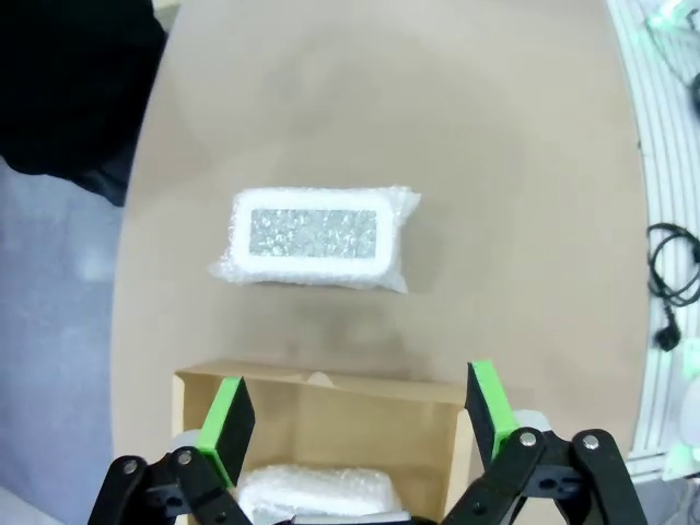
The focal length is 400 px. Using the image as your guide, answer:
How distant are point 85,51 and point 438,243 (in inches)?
20.65

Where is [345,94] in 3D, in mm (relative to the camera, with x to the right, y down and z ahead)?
(-9, -187, 399)

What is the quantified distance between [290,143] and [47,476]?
2050 mm

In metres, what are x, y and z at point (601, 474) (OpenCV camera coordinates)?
(0.063, 0.052, 0.078)

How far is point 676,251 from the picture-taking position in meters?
0.483

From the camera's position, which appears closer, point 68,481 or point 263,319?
point 263,319

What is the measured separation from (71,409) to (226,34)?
1.681m

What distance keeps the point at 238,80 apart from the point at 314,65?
8.9cm

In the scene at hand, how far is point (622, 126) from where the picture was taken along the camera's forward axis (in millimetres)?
375

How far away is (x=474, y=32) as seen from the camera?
1.299 feet

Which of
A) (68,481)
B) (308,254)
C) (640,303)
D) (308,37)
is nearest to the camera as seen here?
(308,254)

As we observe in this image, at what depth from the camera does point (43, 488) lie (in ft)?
4.321

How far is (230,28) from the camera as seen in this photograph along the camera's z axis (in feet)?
1.376

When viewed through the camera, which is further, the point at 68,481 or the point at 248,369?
the point at 68,481

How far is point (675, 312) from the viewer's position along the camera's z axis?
1.551 ft

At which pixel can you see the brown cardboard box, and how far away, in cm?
(427, 420), 36.1 cm

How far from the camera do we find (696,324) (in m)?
0.467

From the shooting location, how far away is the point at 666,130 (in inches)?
19.68
